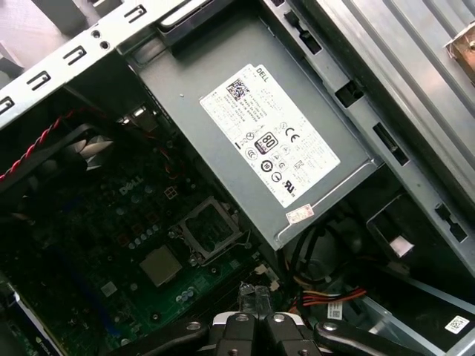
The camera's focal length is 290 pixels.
Q: Suppose the camera sits at the origin with axes x right, y down, z forward. Where, in centimetres, is the cpu?
A: (-7.7, 8.5, 29.4)
Q: What is the camera-relative position of the socket, in centimetres, with the axes x right, y down, z forward?
A: (-2.9, 4.6, 29.9)
